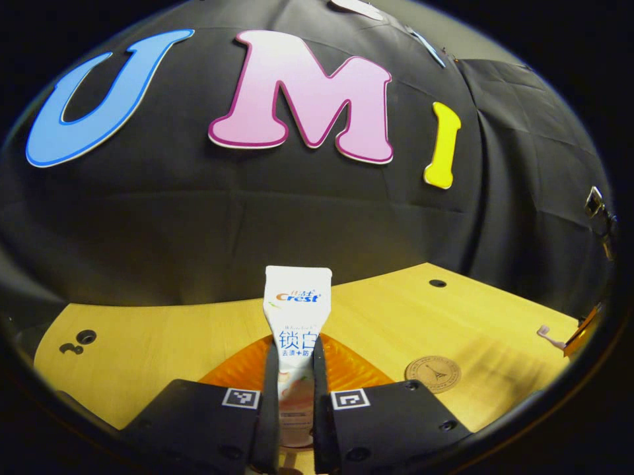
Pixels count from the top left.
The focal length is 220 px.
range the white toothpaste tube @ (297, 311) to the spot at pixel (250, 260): 23 centimetres
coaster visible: yes
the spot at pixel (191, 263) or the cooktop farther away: cooktop not visible
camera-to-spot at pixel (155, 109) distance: 17 centimetres
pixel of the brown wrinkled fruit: brown wrinkled fruit not found
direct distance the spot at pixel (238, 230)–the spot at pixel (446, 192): 58 centimetres
